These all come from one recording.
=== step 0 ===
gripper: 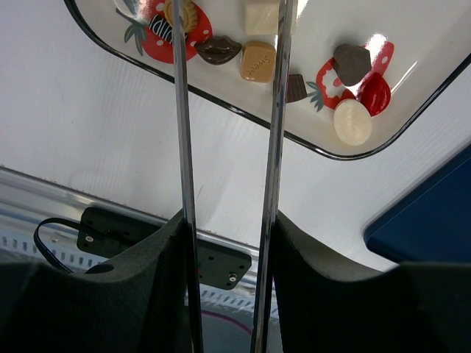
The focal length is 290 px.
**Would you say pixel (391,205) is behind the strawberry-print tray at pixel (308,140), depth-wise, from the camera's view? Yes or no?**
Yes.

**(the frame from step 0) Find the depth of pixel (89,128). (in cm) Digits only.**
25.2

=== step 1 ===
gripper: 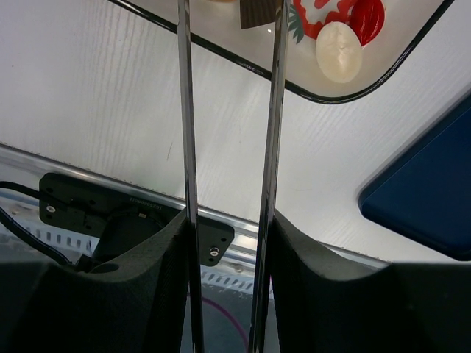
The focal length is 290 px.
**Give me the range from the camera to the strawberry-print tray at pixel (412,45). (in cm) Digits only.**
18.3

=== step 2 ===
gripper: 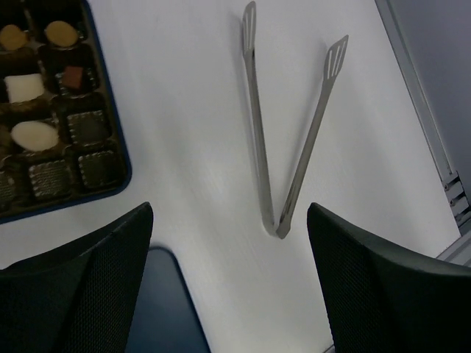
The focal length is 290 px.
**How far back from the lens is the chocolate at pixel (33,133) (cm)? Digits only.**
25.2

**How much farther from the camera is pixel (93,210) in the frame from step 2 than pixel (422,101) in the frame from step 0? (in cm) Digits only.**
6.9

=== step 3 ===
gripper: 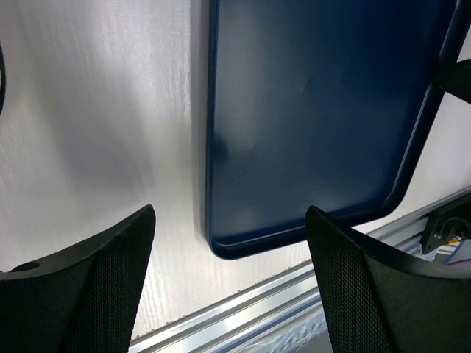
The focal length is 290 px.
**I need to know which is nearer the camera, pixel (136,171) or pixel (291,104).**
pixel (136,171)

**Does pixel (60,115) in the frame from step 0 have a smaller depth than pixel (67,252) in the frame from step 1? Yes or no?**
Yes.

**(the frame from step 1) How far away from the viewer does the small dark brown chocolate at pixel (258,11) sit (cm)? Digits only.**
17.3

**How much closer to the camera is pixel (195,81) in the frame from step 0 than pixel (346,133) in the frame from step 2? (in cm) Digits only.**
18.2

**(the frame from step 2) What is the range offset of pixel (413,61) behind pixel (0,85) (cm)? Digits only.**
21.2

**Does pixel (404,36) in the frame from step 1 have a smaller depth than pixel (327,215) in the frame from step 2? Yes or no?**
No.

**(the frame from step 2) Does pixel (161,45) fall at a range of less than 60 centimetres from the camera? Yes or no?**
Yes.

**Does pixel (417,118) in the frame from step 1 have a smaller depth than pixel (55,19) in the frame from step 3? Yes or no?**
No.

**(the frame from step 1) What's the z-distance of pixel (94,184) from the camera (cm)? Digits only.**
28.8

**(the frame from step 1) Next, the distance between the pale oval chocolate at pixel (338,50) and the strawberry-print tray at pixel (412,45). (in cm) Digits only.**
4.7

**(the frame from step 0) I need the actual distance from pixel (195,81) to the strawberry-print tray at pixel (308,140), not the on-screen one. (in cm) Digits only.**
10.3

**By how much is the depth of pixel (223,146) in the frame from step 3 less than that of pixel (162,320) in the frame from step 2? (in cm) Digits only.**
13.3

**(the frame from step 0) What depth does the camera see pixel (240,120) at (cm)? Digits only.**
24.5

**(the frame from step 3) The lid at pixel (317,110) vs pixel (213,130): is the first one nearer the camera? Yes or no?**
No.

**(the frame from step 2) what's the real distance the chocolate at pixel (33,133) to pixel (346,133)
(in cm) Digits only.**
36.2

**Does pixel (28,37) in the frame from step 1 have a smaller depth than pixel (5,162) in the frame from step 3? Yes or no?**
No.

